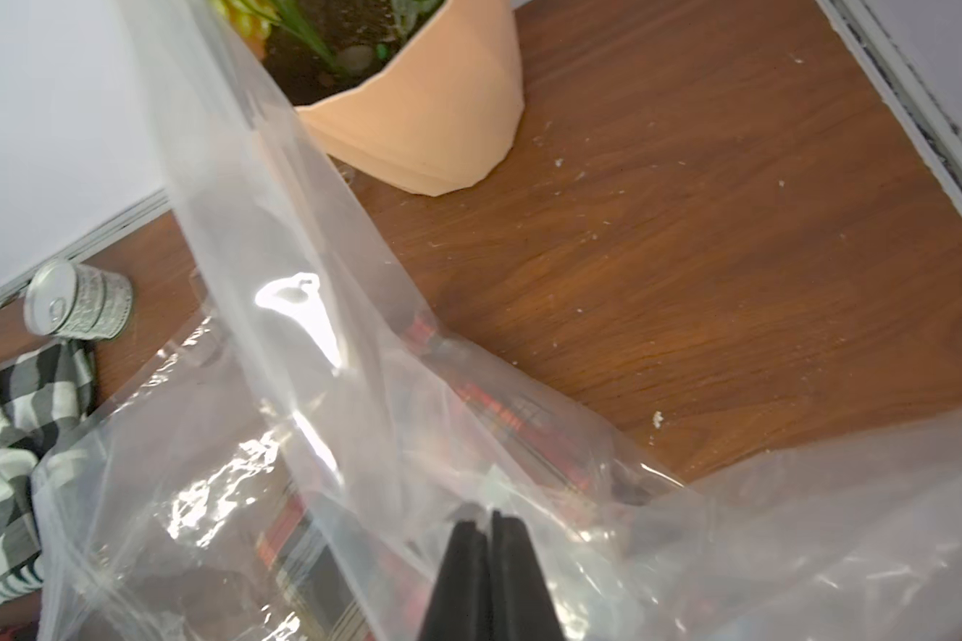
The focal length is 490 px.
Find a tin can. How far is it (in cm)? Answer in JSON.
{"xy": [80, 298], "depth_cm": 51.5}
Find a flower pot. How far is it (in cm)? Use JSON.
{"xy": [422, 126], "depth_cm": 34.1}
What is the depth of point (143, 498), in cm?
45.4
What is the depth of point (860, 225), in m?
0.346
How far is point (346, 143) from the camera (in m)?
0.329
